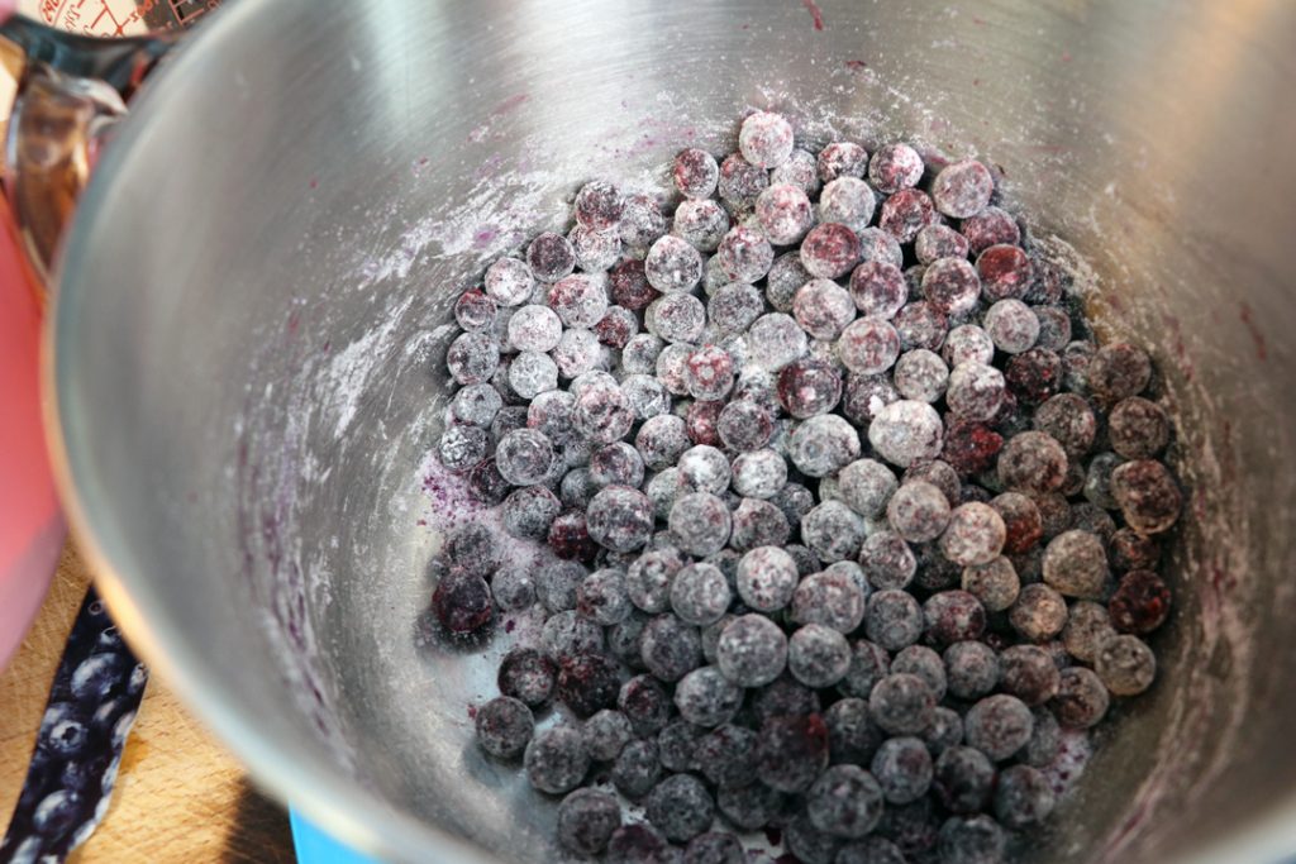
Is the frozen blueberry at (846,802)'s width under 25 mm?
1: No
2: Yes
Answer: 2
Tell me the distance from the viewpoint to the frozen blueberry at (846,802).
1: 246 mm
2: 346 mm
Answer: 1
